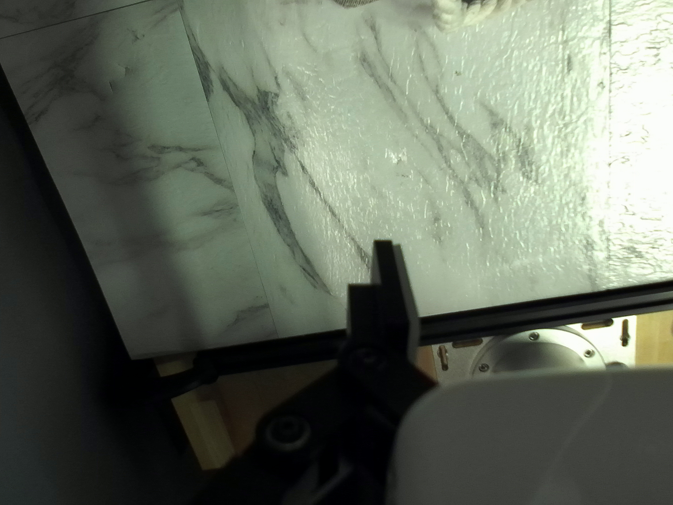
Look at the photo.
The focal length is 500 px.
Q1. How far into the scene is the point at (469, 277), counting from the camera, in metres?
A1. approximately 0.453 metres

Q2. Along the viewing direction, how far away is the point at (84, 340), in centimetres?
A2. approximately 46.2 centimetres

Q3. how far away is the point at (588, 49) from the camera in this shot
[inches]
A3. approximately 14.8 inches

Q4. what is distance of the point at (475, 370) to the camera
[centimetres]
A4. approximately 50.0 centimetres

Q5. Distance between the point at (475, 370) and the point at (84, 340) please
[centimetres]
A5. approximately 37.5 centimetres

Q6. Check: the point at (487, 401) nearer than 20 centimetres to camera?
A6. yes

